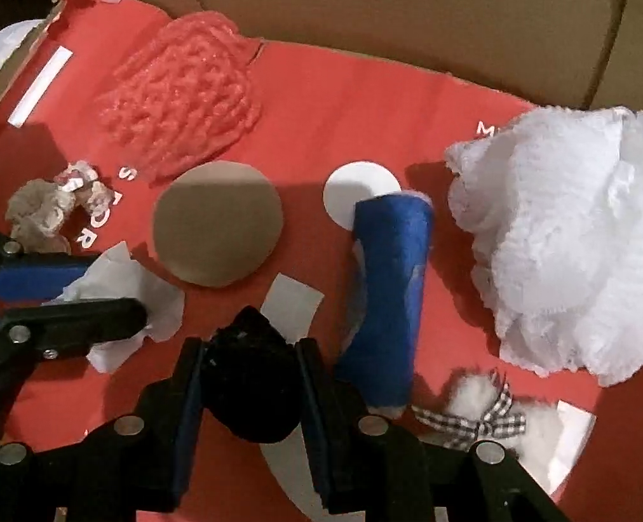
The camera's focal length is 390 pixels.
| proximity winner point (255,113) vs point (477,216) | Point (477,216) |
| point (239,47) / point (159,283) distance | 100 millimetres |
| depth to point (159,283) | 142 millimetres |
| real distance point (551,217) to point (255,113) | 131 millimetres |
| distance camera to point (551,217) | 85 millimetres |
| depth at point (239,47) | 138 millimetres |
